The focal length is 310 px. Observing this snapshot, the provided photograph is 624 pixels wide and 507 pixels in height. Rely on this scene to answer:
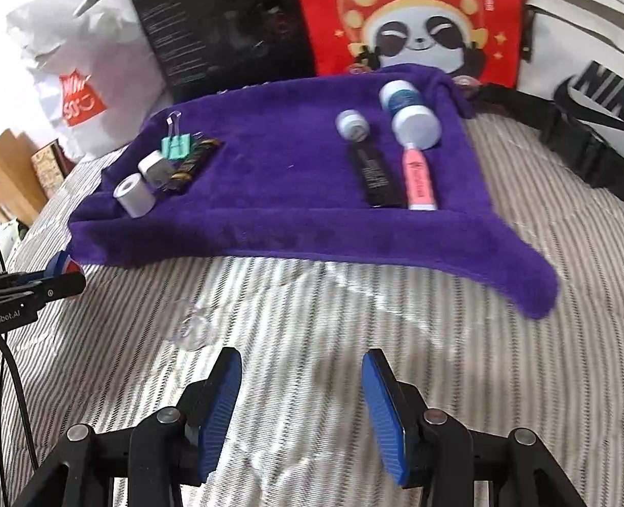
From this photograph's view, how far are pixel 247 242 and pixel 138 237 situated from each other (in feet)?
0.290

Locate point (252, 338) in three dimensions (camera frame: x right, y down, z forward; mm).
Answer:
(-33, 47, 168)

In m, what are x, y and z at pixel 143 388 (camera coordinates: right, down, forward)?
(-0.102, 0.081, 0.157)

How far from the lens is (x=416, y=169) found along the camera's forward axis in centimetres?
20.5

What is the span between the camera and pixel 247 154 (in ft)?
0.914

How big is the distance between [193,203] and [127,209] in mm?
70

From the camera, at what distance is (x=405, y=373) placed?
140mm

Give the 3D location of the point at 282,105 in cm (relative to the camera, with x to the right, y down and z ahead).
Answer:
(-3.0, -16.1, 31.1)

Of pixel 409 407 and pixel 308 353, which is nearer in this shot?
pixel 409 407

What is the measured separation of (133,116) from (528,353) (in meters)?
0.500

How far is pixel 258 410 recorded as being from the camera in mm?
141

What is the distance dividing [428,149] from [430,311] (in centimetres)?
14.3

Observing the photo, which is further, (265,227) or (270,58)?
(270,58)

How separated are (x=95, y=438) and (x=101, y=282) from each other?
0.209 metres

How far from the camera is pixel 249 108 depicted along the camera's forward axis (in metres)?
0.320

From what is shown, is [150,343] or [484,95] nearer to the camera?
[150,343]

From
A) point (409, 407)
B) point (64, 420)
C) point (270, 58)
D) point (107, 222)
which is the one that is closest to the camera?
point (409, 407)

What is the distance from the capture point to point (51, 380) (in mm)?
170

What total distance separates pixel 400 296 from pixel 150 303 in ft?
0.543

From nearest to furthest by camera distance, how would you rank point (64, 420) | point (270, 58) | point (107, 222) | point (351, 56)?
point (64, 420)
point (107, 222)
point (351, 56)
point (270, 58)

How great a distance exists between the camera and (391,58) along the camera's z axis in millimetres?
275

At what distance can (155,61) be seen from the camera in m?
0.338

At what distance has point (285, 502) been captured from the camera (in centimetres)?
10.9
